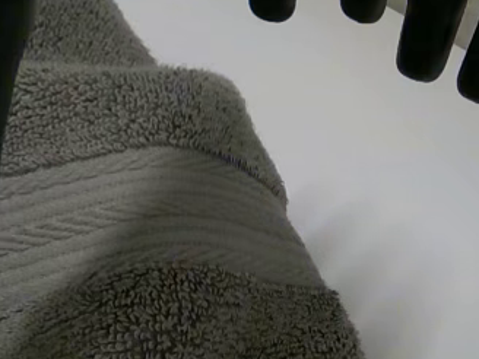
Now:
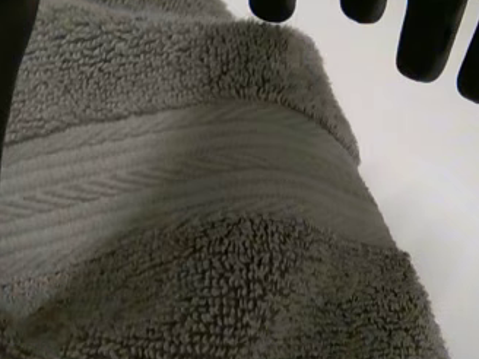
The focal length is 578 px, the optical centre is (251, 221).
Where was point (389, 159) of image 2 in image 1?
[331, 196]
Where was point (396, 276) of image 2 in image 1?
[324, 316]
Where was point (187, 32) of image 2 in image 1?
[94, 82]
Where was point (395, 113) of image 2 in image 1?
[337, 149]
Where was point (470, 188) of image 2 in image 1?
[413, 221]
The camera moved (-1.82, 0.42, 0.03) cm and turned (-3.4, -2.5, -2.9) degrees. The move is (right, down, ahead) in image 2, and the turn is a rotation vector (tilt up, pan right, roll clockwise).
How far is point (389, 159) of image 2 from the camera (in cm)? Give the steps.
Same point in image 1: (331, 196)
Lens distortion: small
Corrected for the turn = (331, 196) rotated by (3.4, 2.5, 2.9) degrees = (359, 166)
Parallax in x = 359 - 389 = -30 px
Pixels from centre = 359 - 251 = 108 px
Depth = (focal length * move right - pixels from centre * move ahead) / parallax = (578 * (-1.82) - 108 * 0.03) / (-30) = (-1051.96 - 3.24) / (-30) = -1055.2 / (-30) = 35.2 cm
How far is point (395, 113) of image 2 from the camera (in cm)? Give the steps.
Same point in image 1: (337, 149)
Lens distortion: small
Corrected for the turn = (337, 149) rotated by (3.4, 2.5, 2.9) degrees = (368, 118)
Parallax in x = 368 - 395 = -27 px
Pixels from centre = 368 - 251 = 117 px
Depth = (focal length * move right - pixels from centre * move ahead) / parallax = (578 * (-1.82) - 117 * 0.03) / (-27) = (-1051.96 - 3.51) / (-27) = -1055.47 / (-27) = 39.1 cm
